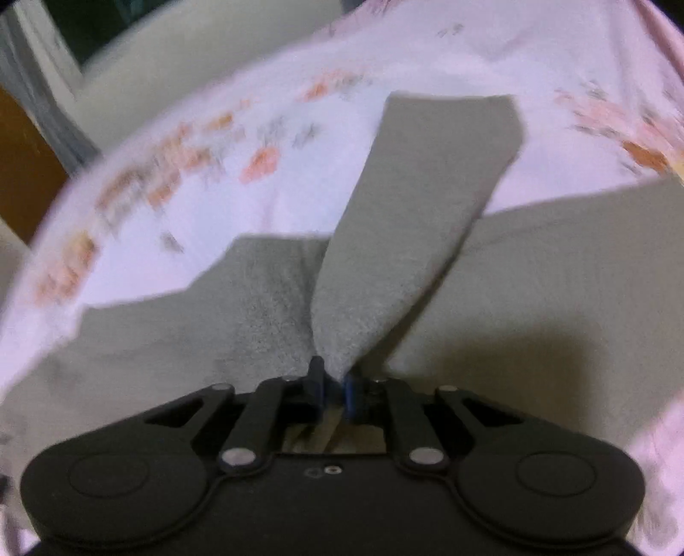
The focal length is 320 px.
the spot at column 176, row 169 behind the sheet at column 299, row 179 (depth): 13.0 centimetres
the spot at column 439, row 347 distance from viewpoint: 15.1 centimetres
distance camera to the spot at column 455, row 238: 17.5 centimetres
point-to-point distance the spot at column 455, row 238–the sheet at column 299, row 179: 17.5 centimetres
